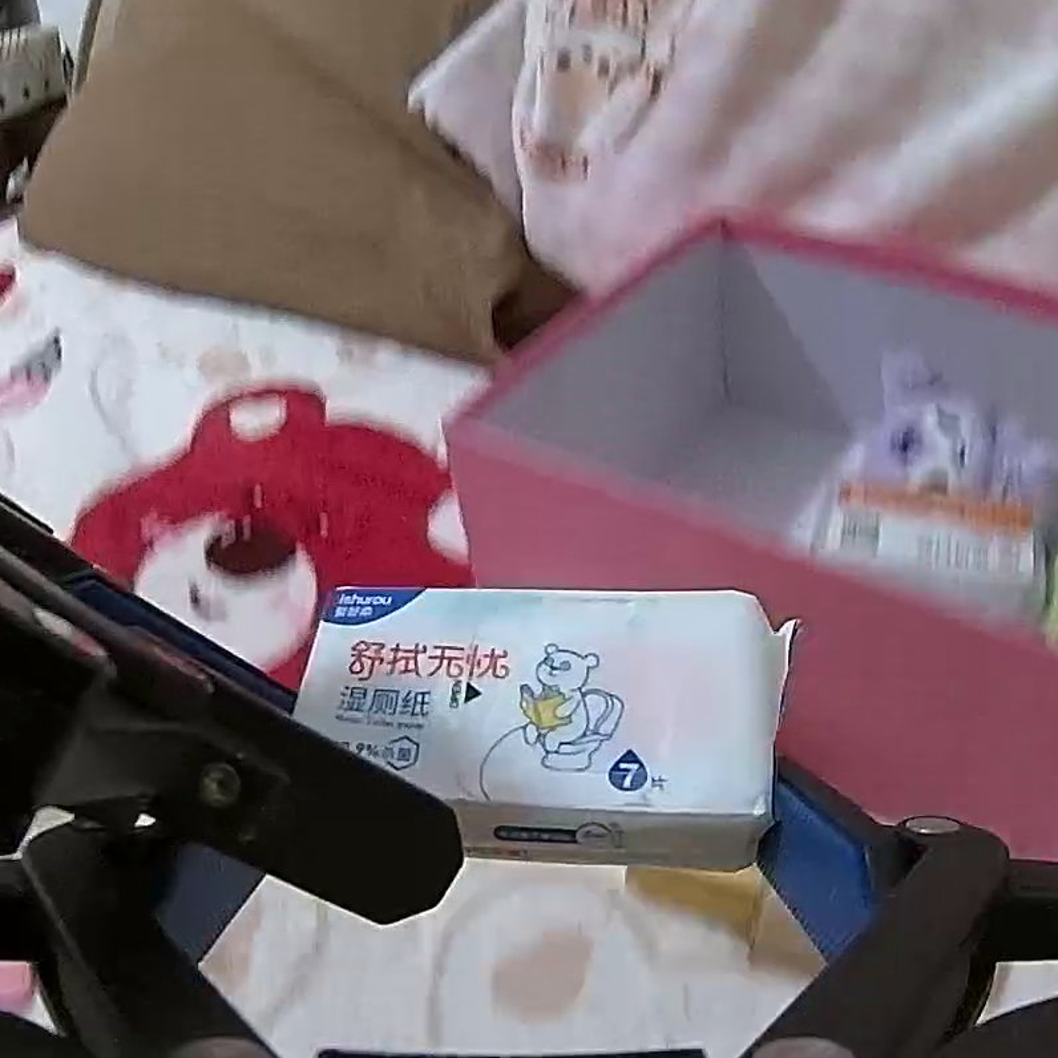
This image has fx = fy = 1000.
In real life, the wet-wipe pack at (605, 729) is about 6.9 centimetres long.
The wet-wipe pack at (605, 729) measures 4.0 centimetres across.
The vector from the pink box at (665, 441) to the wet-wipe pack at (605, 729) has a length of 34.6 centimetres.
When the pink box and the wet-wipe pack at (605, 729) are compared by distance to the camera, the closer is the wet-wipe pack.
